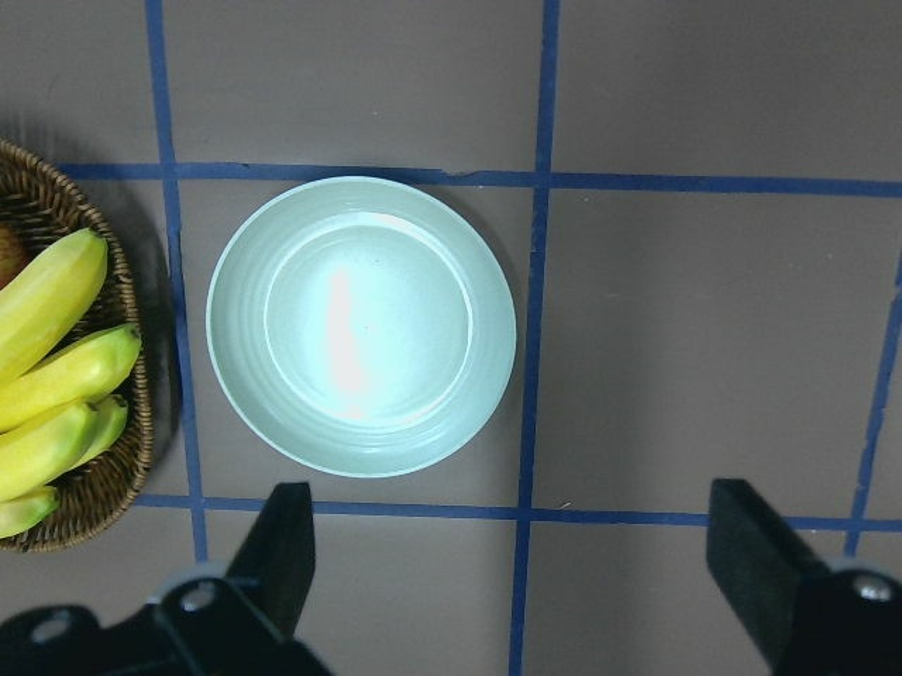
- from the fingertips, is the plate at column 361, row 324 under 600 millimetres away
Yes or no?
= Yes
